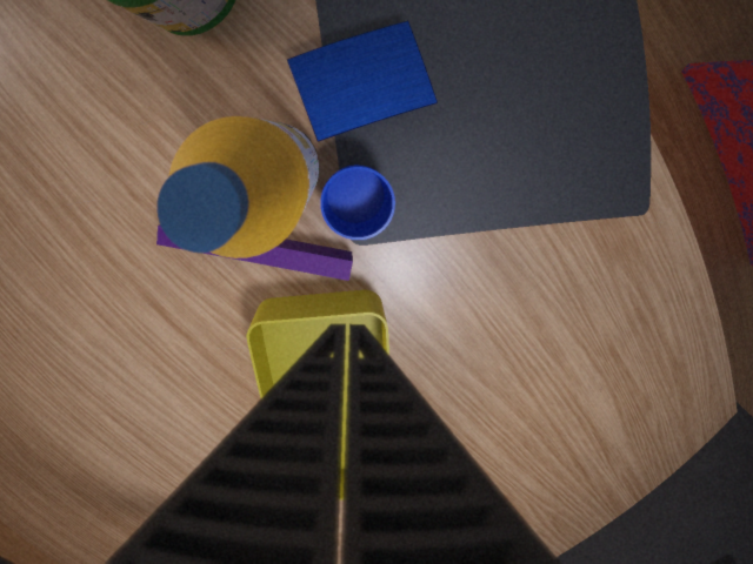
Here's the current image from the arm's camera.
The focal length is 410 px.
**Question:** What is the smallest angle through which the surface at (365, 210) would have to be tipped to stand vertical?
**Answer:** Roughly 90 deg

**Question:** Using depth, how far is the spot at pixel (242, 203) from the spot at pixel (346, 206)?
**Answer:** Roughly 6.2 inches

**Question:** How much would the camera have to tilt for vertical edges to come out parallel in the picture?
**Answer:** Roughly 69 deg

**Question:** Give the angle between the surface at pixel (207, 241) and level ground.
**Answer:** Roughly 0 deg

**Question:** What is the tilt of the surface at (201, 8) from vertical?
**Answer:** Roughly 0 deg

